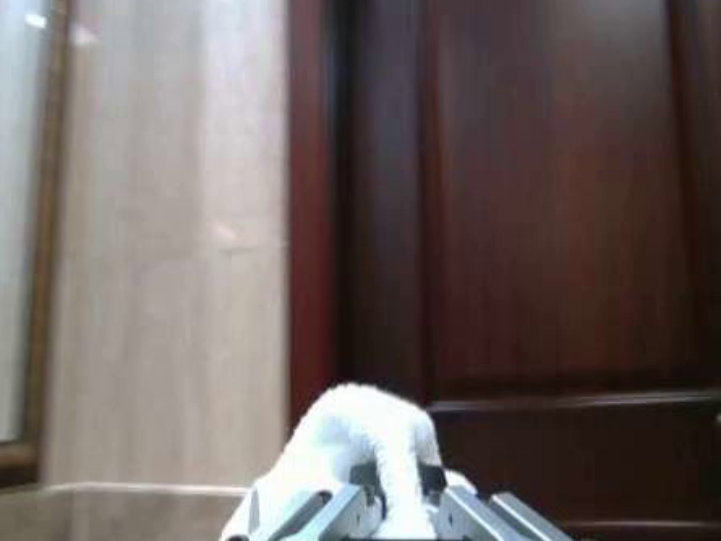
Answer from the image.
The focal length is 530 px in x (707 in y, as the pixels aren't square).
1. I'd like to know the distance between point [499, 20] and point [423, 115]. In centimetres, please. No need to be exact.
approx 18 centimetres
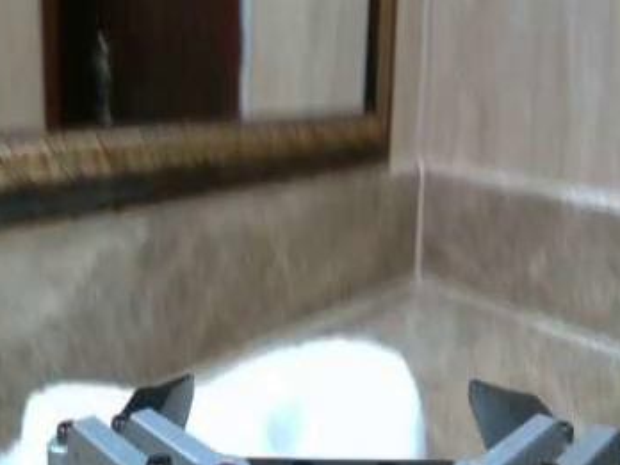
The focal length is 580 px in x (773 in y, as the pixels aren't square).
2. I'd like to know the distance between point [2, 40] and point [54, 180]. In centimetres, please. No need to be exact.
approx 144 centimetres
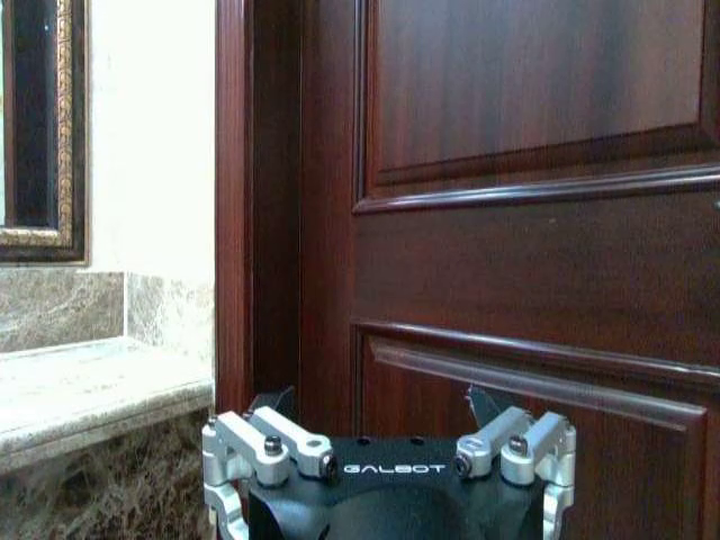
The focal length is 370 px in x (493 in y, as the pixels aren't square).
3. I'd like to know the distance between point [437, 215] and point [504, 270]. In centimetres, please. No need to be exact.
approx 10 centimetres
